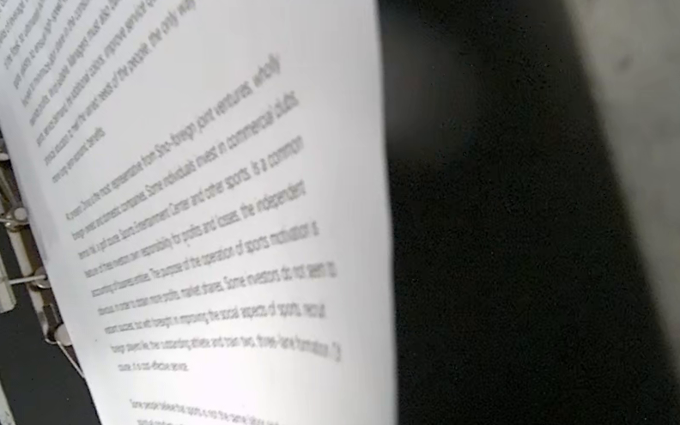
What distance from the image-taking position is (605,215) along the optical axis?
2.51 inches

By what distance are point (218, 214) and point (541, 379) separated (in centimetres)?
6.7

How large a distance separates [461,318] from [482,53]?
0.035m

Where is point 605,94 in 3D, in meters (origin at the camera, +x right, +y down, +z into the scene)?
(0.028, -0.012, 0.060)

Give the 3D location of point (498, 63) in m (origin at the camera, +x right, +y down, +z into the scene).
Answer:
(0.019, -0.017, 0.068)

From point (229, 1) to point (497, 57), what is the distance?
0.144ft

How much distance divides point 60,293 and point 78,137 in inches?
3.75

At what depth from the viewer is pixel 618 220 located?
63 mm

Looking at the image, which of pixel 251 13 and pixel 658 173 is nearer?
pixel 658 173

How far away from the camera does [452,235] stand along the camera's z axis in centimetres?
8.1

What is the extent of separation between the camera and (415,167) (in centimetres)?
8.2

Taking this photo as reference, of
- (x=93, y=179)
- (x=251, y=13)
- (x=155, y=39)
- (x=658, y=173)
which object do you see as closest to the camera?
(x=658, y=173)

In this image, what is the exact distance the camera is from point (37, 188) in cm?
21.5

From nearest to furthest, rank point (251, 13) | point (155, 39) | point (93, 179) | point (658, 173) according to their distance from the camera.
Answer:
point (658, 173), point (251, 13), point (155, 39), point (93, 179)

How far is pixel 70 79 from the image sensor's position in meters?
0.150

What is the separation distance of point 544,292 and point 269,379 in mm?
71

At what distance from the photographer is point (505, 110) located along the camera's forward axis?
0.227 ft

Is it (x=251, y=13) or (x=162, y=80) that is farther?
(x=162, y=80)

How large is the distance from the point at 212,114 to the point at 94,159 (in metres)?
0.065

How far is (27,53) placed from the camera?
6.75 inches

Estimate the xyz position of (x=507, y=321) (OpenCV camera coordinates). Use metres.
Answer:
(0.023, 0.014, 0.078)

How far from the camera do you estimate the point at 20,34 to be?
171mm
